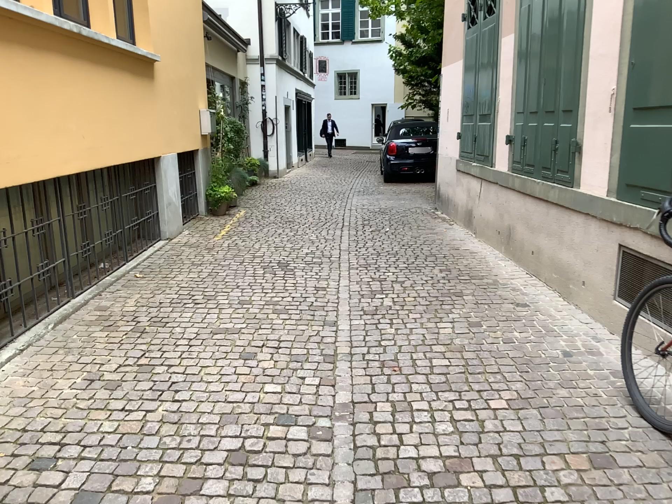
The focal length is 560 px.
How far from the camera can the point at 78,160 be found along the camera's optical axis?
4.36 m

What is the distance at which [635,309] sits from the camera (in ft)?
8.97

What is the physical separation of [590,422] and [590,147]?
2111 mm

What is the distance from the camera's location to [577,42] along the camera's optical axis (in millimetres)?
4066

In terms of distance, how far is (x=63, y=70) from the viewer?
4.10m

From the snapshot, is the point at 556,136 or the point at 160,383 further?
the point at 556,136

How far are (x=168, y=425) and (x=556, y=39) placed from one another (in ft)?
13.1

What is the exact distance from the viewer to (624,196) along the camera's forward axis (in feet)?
11.6

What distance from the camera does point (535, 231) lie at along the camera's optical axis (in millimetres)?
4988

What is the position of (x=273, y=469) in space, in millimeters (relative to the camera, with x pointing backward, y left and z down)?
(-2354, 241, 916)

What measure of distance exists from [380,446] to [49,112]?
313 centimetres

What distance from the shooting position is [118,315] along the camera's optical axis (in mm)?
4133

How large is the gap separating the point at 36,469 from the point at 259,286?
2734 mm

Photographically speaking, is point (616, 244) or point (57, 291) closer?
point (616, 244)

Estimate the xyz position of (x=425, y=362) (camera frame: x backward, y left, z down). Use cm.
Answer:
(-335, -57, 66)

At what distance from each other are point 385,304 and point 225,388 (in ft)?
5.68

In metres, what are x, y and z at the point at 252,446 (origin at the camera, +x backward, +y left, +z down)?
(-2.52, 0.35, 0.87)

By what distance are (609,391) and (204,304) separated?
2.87 meters

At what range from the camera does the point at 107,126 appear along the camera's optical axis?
498 cm

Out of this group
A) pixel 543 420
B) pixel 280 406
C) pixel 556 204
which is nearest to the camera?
pixel 543 420

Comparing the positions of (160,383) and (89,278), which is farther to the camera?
(89,278)

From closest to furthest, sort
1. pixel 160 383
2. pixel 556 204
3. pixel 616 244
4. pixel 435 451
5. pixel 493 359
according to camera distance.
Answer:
pixel 435 451, pixel 160 383, pixel 493 359, pixel 616 244, pixel 556 204

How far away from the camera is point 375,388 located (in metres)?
3.06
